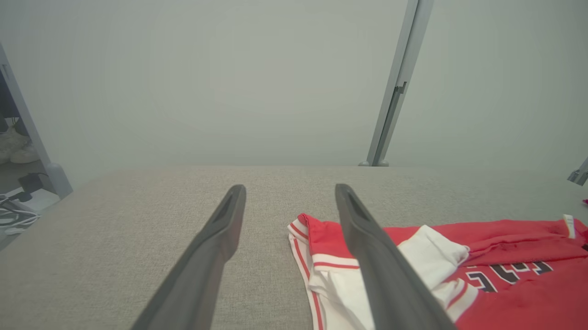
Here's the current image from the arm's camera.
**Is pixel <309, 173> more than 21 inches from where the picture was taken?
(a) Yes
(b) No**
b

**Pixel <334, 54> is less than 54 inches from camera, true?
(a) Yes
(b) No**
a

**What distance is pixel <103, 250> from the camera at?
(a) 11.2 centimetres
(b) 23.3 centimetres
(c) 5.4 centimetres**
b

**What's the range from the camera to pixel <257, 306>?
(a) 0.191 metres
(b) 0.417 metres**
a

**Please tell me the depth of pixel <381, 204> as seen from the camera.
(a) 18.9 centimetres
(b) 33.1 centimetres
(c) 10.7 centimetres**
b

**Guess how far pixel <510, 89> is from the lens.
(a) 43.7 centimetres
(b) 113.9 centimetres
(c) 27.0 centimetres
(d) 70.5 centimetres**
d

